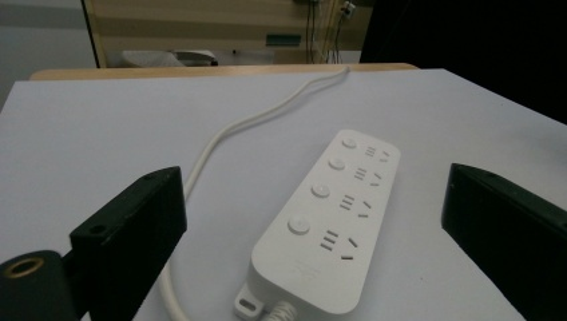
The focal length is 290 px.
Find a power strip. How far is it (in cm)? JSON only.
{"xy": [313, 249], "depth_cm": 18.1}
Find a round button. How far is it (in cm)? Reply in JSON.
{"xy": [298, 224], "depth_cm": 19.3}
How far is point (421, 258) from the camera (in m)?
0.23
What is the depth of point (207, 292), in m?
0.18
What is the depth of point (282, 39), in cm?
153.8
